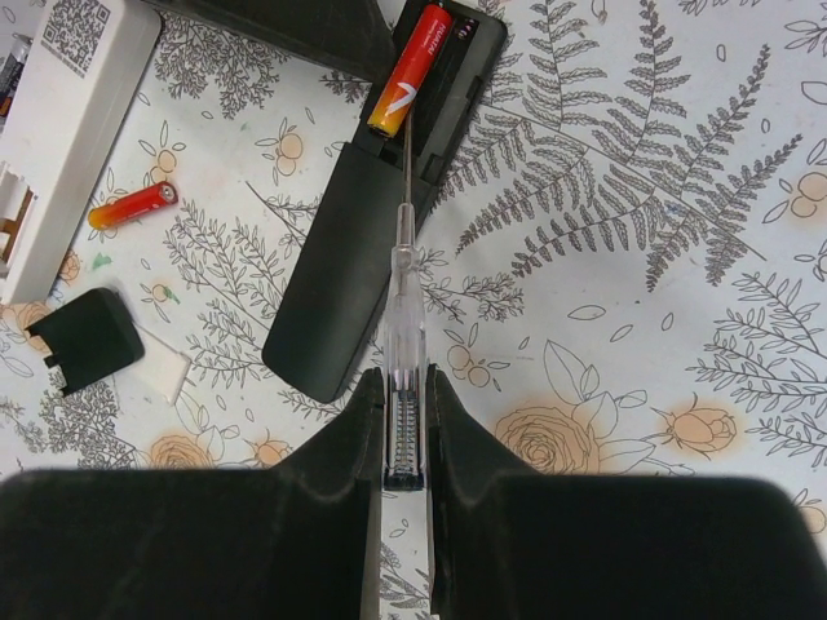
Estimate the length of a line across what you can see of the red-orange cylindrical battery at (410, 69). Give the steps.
Real size ≈ 1.0 cm
Edge pixels: (397, 63), (425, 77)
Size in the image = √((425 - 397)² + (77 - 63)²) = 31 px
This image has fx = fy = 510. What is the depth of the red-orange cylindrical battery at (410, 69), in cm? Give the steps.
Distance = focal length · real size / size in the image = 510 · 1.0 / 31 = 16.5 cm
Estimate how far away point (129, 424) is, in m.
0.251
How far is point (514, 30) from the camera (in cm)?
16.8
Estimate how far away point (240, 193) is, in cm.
20.9
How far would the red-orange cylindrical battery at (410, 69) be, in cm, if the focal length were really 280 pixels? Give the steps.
Distance = focal length · real size / size in the image = 280 · 1.0 / 31 = 9.0 cm
